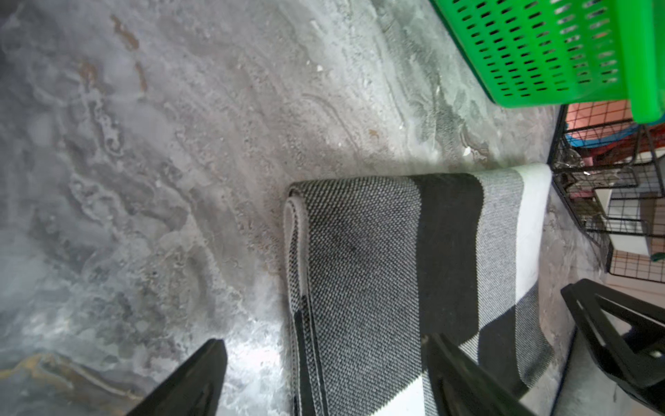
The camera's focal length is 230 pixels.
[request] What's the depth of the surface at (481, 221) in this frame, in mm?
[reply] 182 millimeters
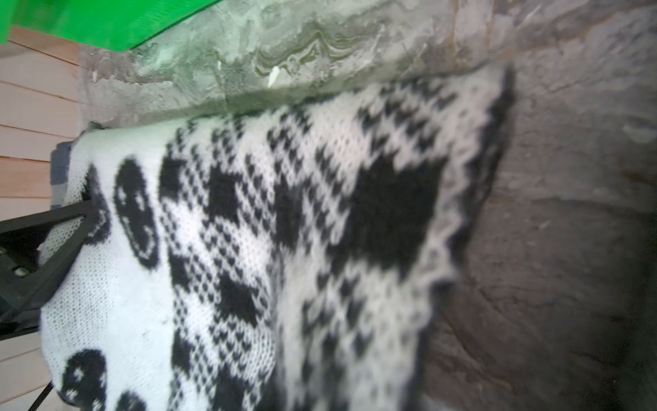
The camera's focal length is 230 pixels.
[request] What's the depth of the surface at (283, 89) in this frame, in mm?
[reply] 146 millimeters
